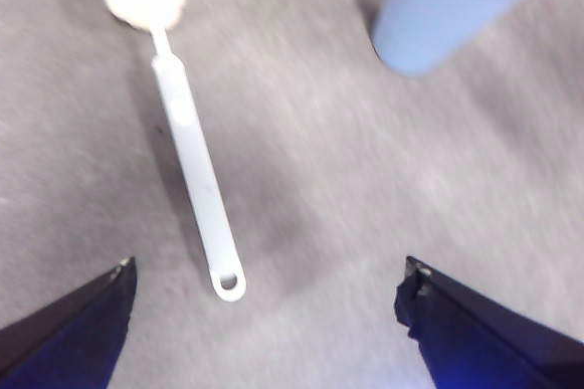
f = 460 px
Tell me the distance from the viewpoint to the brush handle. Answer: The brush handle sits about 28.1 centimetres away.
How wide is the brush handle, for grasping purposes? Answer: I'd estimate 1.9 centimetres.
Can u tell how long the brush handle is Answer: Somewhere around 17.1 centimetres.
